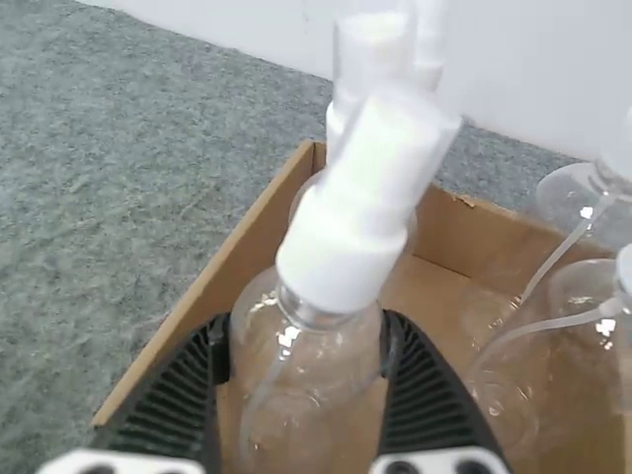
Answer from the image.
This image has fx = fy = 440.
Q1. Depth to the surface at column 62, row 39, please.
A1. 0.33 m

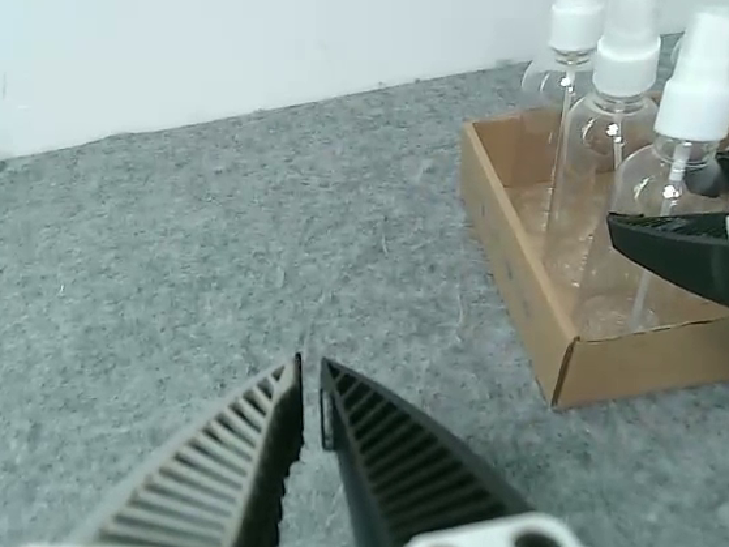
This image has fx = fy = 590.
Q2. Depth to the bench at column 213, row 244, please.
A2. 0.37 m

